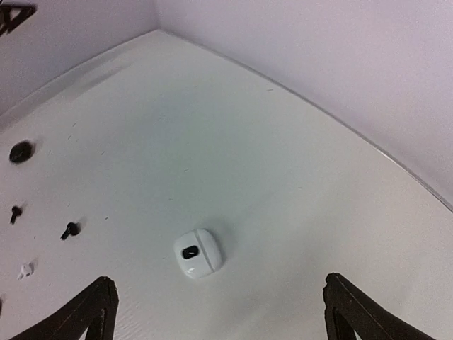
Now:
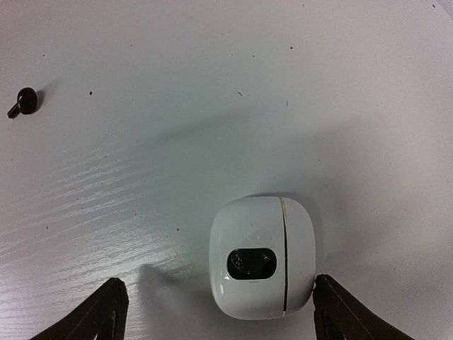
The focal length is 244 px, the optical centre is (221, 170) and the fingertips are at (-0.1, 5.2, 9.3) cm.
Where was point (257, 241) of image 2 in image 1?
[190, 244]
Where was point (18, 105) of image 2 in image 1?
[67, 231]
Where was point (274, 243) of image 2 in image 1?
[196, 243]
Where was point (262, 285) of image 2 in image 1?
[197, 259]
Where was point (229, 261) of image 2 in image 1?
[182, 254]
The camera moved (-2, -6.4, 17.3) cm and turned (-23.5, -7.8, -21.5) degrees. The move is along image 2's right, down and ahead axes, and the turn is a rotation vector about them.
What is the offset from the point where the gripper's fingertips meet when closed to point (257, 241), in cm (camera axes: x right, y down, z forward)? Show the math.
In image 1: (190, 244)
Lens distortion: small
Without the rotation = (190, 244) rotated by (23.5, 7.8, 21.5) degrees = (218, 134)
Shift in y = 134 − 241 = -107 px
Pixels from centre = 134 − 170 = -36 px
Depth = (focal length × move down − pixels from centre × move ahead) ÷ shift = (244 × (-6.4) − (-36) × 17.3) ÷ (-107) = (-1561.6 − (-622.8)) ÷ (-107) = -938.8 ÷ (-107) = 8.8 cm
Right of the camera = (x − centre x) × depth ÷ focal length = (257 − 221) × 8.8 ÷ 244 = 1.3 cm
Down from the camera = (y − centre y) × depth ÷ focal length = (241 − 170) × 8.8 ÷ 244 = 2.6 cm
Offset = (right, down, depth) − fingertips = (1.3, 2.6, 8.8) − (-0.1, 5.2, 9.3) = (1.4, -2.6, -0.5) cm
Would closing now pinch that exact spot? no
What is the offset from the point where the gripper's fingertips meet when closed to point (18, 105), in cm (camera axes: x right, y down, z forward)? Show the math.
In image 1: (67, 231)
Lens distortion: too large to triangulate
Depth ≈ 12.3 cm
Right of the camera ≈ -14.0 cm
Down from the camera ≈ -4.5 cm
Offset = (right, down, depth) − fingertips = (-14.0, -4.5, 12.3) − (-0.1, 5.2, 9.3) = (-13.9, -9.7, 3.0) cm
Would closing now pinch that exact spot? no
